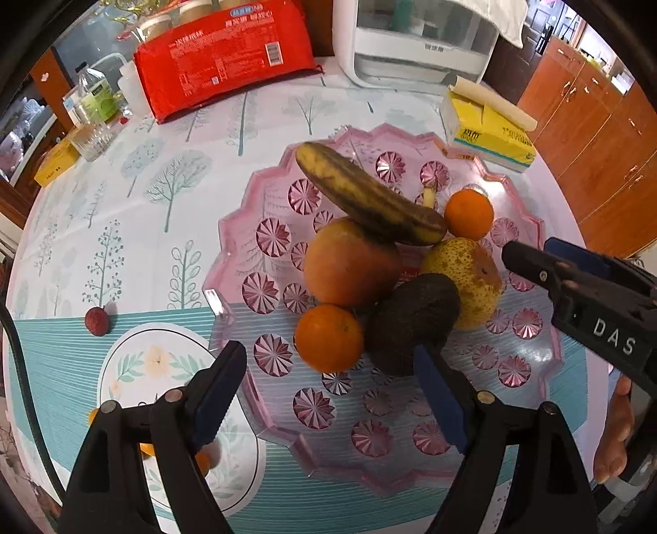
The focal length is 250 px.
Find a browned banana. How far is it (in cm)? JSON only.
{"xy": [370, 197], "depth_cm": 14.0}
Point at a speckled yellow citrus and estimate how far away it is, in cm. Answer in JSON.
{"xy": [468, 279], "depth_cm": 15.0}
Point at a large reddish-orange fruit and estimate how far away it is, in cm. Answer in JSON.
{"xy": [349, 263], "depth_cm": 15.3}
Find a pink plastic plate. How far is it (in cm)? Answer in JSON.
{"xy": [230, 230], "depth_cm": 15.4}
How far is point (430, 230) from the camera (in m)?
0.158
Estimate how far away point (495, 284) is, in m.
0.151
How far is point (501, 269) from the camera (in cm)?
18.9
